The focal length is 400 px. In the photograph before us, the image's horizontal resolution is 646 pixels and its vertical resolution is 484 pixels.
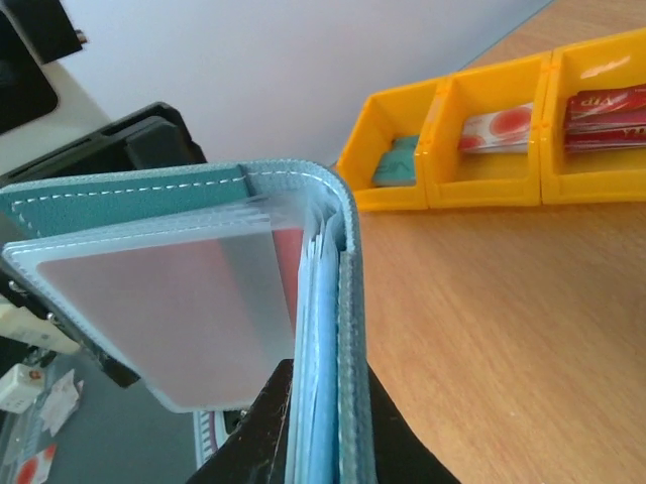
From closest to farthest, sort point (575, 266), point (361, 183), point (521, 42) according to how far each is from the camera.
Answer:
point (575, 266), point (361, 183), point (521, 42)

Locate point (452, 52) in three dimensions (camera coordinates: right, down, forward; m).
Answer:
(0.235, -0.331, 0.699)

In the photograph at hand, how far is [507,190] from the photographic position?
1.357 feet

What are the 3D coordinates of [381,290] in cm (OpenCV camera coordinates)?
(7.2, 6.2, 47.2)

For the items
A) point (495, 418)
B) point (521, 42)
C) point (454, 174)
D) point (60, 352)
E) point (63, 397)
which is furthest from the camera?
point (60, 352)

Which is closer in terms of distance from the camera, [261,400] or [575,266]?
[261,400]

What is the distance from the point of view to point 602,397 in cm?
30.4

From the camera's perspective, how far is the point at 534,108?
405 mm

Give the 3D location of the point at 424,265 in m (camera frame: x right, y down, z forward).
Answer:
(0.121, 0.031, 0.460)

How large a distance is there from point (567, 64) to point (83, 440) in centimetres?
81.9

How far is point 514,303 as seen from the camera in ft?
1.250

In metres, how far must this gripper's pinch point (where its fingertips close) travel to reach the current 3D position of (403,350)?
0.341

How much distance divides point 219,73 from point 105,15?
161mm

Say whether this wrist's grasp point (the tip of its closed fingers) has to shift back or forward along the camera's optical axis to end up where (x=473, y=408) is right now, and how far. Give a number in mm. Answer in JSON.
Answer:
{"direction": "forward", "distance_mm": 253}

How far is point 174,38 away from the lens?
0.556 metres

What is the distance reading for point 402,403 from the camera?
1.258ft

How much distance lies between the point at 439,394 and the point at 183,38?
0.562 m

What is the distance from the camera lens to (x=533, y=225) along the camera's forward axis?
1.364ft

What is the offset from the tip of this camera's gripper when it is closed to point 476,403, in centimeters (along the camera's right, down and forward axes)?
(13.8, 11.2, 25.3)

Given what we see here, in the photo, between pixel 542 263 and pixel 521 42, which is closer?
pixel 542 263

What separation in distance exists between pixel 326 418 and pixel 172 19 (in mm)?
616

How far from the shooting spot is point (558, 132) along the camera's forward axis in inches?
15.75

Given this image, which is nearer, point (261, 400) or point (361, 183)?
point (261, 400)

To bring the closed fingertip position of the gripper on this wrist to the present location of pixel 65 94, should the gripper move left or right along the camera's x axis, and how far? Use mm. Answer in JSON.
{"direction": "left", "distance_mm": 103}

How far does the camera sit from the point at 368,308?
18.40 inches

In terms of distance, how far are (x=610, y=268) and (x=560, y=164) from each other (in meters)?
0.117

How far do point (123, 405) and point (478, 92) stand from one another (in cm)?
67.0
